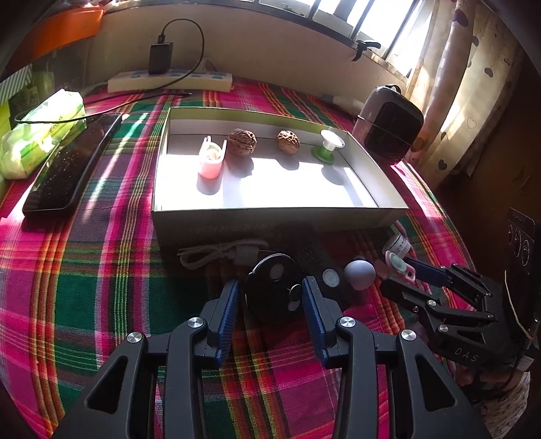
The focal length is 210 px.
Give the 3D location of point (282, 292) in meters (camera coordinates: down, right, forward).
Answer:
(0.035, 0.007, 0.113)

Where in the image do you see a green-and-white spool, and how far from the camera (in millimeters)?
(330, 145), 238 millimeters

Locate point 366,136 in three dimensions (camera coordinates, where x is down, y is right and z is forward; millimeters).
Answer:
(-154, 159, 292)

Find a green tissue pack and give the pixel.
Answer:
(37, 132)

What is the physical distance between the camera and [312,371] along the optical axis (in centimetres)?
10.8

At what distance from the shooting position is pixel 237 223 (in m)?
0.13

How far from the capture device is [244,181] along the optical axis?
0.19 m

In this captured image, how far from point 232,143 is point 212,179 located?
1.77 inches

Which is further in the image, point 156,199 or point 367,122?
point 367,122

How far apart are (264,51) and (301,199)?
447mm

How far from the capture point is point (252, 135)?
19.4 cm

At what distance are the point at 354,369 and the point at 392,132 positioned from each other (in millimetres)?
354

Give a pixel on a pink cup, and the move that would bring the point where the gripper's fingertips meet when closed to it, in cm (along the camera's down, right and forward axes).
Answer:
(211, 160), offset (-9.2, -4.8, 3.2)

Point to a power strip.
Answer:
(167, 78)

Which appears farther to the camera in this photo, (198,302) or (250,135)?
(250,135)

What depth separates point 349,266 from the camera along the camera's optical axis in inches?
5.76

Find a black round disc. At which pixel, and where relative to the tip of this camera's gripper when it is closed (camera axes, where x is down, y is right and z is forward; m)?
[274,297], offset (0.003, 0.003, -0.019)

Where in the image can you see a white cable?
(216, 255)

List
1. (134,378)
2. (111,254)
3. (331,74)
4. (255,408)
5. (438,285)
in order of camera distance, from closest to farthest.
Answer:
(134,378)
(255,408)
(111,254)
(438,285)
(331,74)

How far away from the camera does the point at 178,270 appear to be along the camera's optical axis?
122 mm

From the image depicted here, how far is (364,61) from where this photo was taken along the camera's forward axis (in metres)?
0.41

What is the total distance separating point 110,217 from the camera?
0.12m

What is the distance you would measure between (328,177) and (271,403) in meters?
0.23
